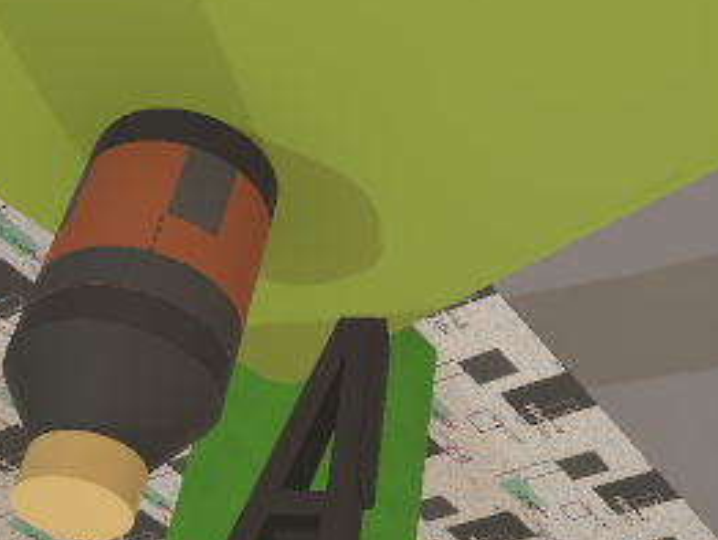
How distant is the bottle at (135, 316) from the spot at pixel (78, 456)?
Best guess: 3.7cm.
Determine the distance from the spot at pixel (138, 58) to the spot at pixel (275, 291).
Around 10.3cm.
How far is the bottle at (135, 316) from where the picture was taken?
The camera is 30.8cm from the bottle at (135, 316).
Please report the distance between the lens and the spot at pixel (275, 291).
That's 41.7cm.
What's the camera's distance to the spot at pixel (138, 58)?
Looks like 34.8cm.
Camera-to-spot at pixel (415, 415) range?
Its depth is about 177.5cm.
